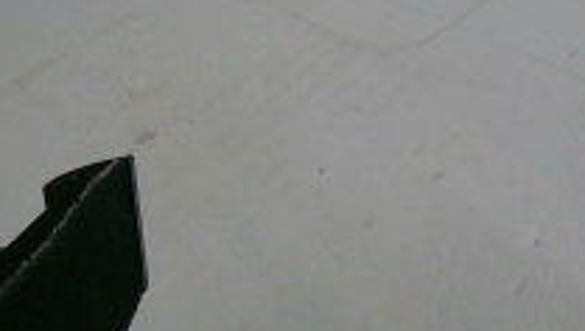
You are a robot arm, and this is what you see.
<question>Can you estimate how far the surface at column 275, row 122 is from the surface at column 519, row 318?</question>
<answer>12.3 centimetres.</answer>
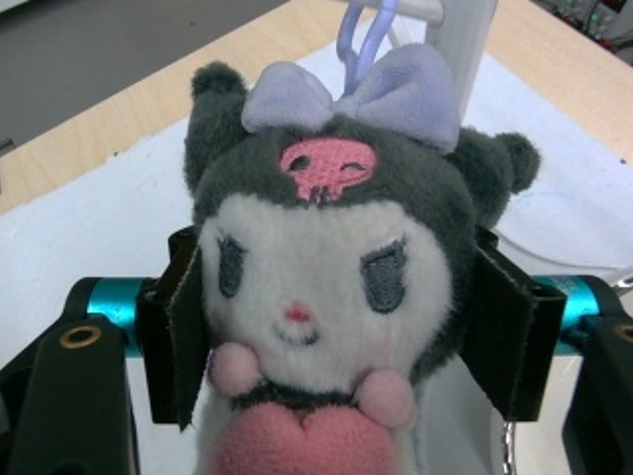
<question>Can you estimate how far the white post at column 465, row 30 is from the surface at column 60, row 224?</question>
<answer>26.9 centimetres.</answer>
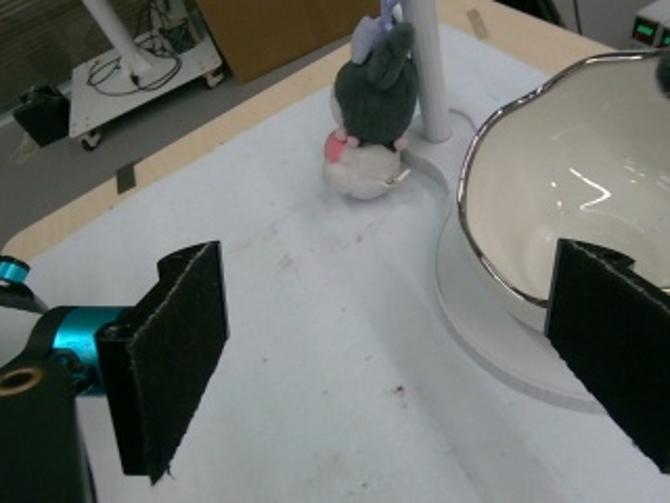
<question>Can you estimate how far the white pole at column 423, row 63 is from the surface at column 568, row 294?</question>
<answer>24.1 centimetres.</answer>
